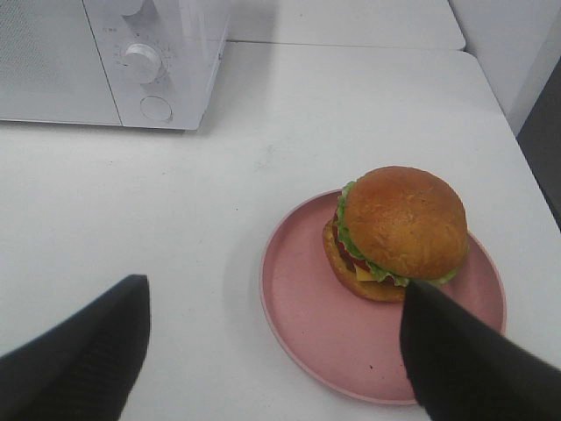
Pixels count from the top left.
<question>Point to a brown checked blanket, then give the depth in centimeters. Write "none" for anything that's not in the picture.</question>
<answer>none</answer>
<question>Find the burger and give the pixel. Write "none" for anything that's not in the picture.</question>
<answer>(399, 230)</answer>
